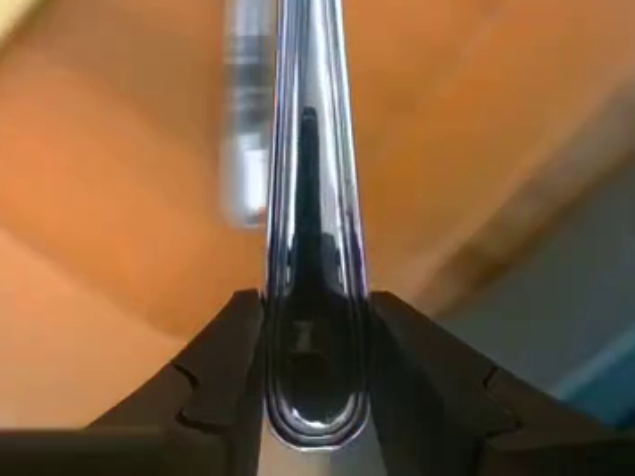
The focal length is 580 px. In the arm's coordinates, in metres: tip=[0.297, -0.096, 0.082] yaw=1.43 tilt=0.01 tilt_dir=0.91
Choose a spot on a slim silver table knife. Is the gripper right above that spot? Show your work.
Slim silver table knife: at (305, 161)
Where the gripper would land: (323, 315)
Error right in the picture ≈ -0.004 m
Error up in the picture ≈ 0.029 m
Picture right, in the arm's axes = (cos(yaw), sin(yaw)) = (cos(1.43), sin(1.43)) = (0.140, 0.990)
Picture up, in the arm's axes = (-sin(yaw), cos(yaw)) = (-0.990, 0.140)
Move = error right × picture right + error up × picture up = -0.004 × (0.140, 0.990) + 0.029 × (-0.990, 0.140) = (-0.029, 0.000) m
Target = tip + move = (0.297, -0.096) + (-0.029, 0.000) = (0.268, -0.096) m
Distance to move = √((-0.029)² + 0.000²) = 0.029 m
Lined up (within 0.02 m)? 0.029 ≥ 0.02, so no
